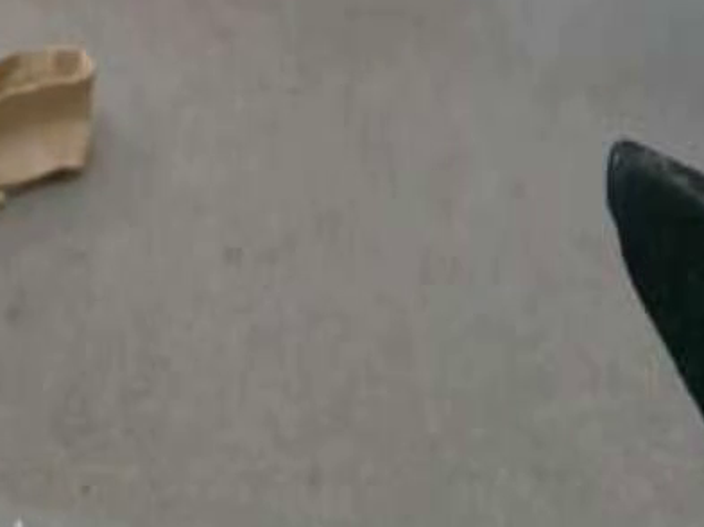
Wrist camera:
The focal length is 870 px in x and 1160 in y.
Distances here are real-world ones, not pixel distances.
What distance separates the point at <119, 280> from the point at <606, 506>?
35.0 cm.
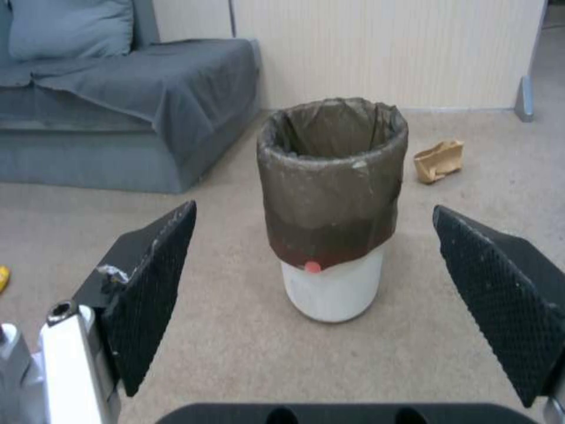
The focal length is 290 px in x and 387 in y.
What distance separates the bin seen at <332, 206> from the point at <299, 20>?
118.5 cm.
